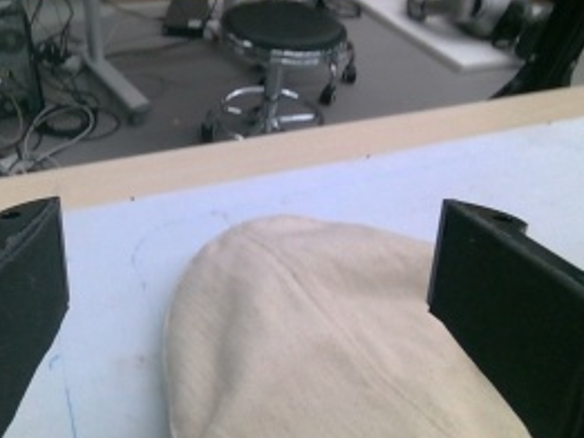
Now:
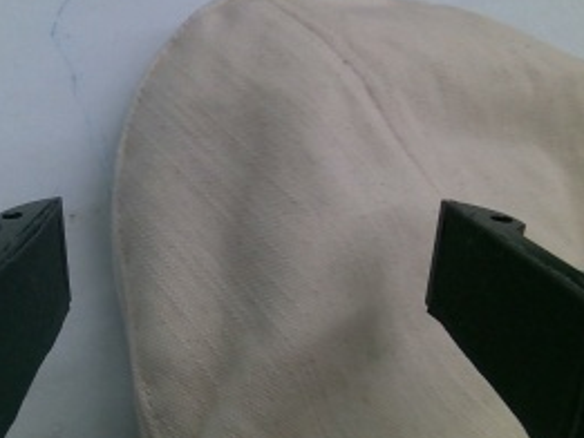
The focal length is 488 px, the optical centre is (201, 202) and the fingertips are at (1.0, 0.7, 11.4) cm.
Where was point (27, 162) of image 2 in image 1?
[118, 330]
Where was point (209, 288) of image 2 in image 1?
[208, 379]
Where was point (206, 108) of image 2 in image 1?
[208, 291]
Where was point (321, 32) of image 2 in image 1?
[267, 248]
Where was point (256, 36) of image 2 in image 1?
[234, 253]
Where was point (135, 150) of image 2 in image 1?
[174, 316]
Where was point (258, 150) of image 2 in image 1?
[232, 309]
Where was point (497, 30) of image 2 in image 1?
[381, 236]
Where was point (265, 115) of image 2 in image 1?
[236, 291]
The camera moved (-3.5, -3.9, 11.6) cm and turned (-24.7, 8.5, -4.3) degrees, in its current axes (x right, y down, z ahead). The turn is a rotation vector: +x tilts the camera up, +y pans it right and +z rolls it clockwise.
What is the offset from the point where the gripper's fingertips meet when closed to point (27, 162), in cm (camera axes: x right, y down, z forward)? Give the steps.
In image 1: (118, 330)
Lens distortion: small
Without the rotation = (118, 330) rotated by (24.7, -8.5, 4.3) degrees = (40, 107)
Disparity in y = 107 − 162 = -55 px
Pixels from centre = 107 − 202 = -95 px
Depth = (focal length × move down − pixels from centre × move ahead) / disparity = (488 × (-3.9) − (-95) × 11.6) / (-55) = (-1903.2 − (-1102)) / (-55) = -801.2 / (-55) = 14.6 cm
Right of the camera = (x − centre x) × depth / focal length = (27 − 201) × 14.6 / 488 = -5.2 cm
Down from the camera = (y − centre y) × depth / focal length = (162 − 202) × 14.6 / 488 = -1.2 cm
Offset = (right, down, depth) − fingertips = (-5.2, -1.2, 14.6) − (1.0, 0.7, 11.4) = (-6.2, -1.9, 3.2) cm
Would the fingertips close on that exact spot? no
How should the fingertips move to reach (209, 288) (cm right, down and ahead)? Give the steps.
In image 1: (208, 379)
Lens distortion: small
Without the rotation = (208, 379) rotated by (24.7, -8.5, 4.3) degrees = (131, 159)
Disparity in y = 159 − 288 = -129 px
Pixels from centre = 159 − 202 = -43 px
Depth = (focal length × move down − pixels from centre × move ahead) / disparity = (488 × (-3.9) − (-43) × 11.6) / (-129) = (-1903.2 − (-498.8)) / (-129) = -1404.4 / (-129) = 10.9 cm
Right of the camera = (x − centre x) × depth / focal length = (209 − 201) × 10.9 / 488 = 0.2 cm
Down from the camera = (y − centre y) × depth / focal length = (288 − 202) × 10.9 / 488 = 1.9 cm
Offset = (right, down, depth) − fingertips = (0.2, 1.9, 10.9) − (1.0, 0.7, 11.4) = (-0.8, 1.2, -0.5) cm
Would the fingertips close on that exact spot? yes
